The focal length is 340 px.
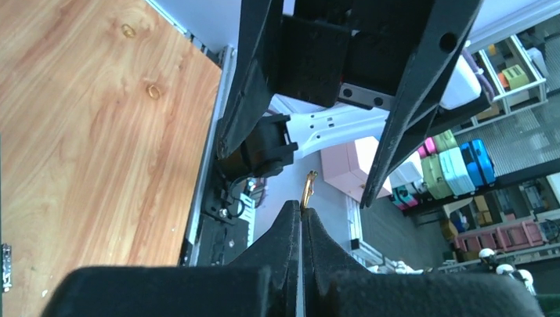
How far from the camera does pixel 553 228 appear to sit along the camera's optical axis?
4030 mm

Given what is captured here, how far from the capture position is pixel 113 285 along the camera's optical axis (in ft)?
0.108

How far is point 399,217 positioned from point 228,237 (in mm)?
3905

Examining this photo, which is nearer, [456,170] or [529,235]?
[456,170]

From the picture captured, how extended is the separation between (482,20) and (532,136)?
13.254ft

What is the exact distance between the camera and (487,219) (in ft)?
16.142

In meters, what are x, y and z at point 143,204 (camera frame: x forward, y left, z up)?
(0.455, 0.179, -0.061)

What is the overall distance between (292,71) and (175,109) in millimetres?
404

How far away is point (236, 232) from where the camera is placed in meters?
0.566

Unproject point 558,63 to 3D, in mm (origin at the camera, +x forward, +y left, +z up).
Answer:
(3882, -3388, 1167)

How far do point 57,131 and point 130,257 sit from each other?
168 mm

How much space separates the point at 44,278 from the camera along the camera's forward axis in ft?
1.115

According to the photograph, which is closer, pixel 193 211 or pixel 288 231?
pixel 288 231

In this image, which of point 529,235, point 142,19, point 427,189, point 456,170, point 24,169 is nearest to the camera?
point 24,169

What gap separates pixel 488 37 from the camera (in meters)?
0.702

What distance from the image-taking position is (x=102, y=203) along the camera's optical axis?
41.2 centimetres

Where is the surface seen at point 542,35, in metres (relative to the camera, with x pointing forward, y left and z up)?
(4.079, -3.343, 1.570)

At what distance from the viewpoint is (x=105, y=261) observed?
39.1cm

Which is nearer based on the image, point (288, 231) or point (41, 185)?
point (288, 231)

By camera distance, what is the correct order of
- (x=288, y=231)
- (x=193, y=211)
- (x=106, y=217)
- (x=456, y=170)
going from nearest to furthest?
(x=288, y=231) < (x=106, y=217) < (x=193, y=211) < (x=456, y=170)

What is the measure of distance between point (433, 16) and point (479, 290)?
0.135m

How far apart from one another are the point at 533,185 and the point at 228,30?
4990 millimetres

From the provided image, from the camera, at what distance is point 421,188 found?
389.9cm
